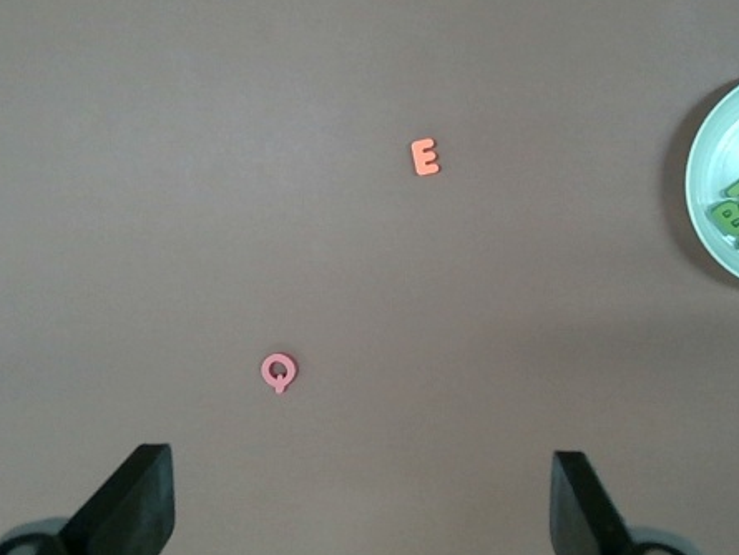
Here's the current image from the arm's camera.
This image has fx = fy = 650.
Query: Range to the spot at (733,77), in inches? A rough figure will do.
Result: 22 inches
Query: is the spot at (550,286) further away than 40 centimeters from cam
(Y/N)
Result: Y
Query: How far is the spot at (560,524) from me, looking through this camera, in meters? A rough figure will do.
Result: 0.14 meters
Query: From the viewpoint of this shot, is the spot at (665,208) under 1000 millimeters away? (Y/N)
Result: Y
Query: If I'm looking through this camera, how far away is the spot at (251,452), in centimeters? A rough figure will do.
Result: 66 centimeters
